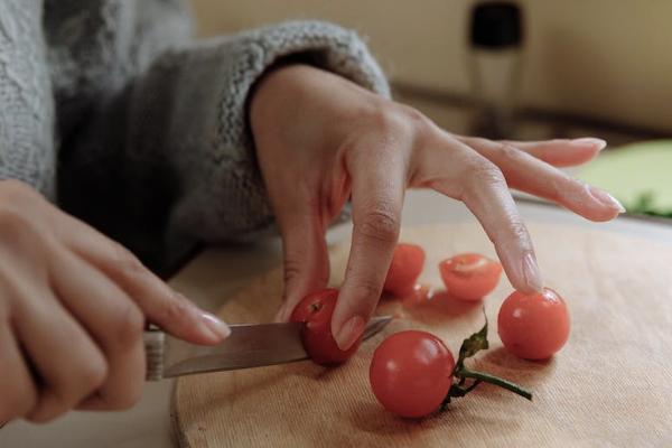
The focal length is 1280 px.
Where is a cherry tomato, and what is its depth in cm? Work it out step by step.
Pixel: (411, 373)
Endpoints: (401, 416), (422, 332)
Span in the image = sqrt((422 - 401)^2 + (416 - 332)^2) = 87 px
Physical span: about 3.0 cm
Distance = focal length * physical span / span in the image = 1280 * 3.0 / 87 = 44.1 cm
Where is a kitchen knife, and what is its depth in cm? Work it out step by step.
Pixel: (234, 350)
Endpoints: (147, 361), (391, 318)
Span in the image = sqrt((391 - 147)^2 + (361 - 318)^2) = 248 px
Physical span: about 8.8 cm
Distance = focal length * physical span / span in the image = 1280 * 8.8 / 248 = 45.4 cm
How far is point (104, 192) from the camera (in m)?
0.627
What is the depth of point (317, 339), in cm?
46.9
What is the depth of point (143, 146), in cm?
60.5
